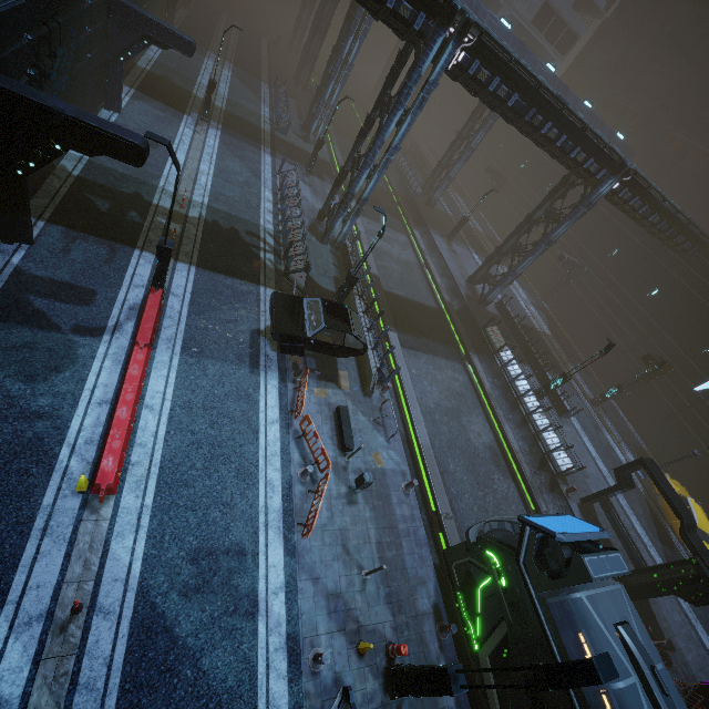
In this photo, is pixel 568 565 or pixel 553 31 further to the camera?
pixel 553 31

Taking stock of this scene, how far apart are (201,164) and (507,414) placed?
2335 cm

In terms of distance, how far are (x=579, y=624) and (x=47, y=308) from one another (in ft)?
60.4

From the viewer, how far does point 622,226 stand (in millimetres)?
32531

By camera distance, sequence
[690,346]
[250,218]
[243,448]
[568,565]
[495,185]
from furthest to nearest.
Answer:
1. [495,185]
2. [690,346]
3. [250,218]
4. [243,448]
5. [568,565]

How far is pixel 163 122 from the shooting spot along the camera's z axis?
21.0 metres

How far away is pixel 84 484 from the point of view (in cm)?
846

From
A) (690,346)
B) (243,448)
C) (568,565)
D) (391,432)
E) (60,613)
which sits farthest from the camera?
(690,346)

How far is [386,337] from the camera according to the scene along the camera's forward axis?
808 inches

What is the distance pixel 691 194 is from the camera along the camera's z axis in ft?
134

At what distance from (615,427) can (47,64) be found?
121ft

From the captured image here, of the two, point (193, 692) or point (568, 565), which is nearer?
point (193, 692)

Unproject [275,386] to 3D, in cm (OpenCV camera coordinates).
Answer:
(-299, 119, 1340)

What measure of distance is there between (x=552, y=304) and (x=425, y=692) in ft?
121

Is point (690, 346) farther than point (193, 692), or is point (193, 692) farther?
point (690, 346)

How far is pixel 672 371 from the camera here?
27.2 m

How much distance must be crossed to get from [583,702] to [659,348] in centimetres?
2915

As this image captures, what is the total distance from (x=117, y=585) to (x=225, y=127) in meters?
27.1

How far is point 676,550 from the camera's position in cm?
2059

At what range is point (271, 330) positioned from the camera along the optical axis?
13.0m

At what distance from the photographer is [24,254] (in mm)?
11586

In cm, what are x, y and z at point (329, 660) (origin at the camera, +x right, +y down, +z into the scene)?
(-60, 739, 855)

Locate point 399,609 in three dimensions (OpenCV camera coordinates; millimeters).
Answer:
(1349, 7676, 10656)
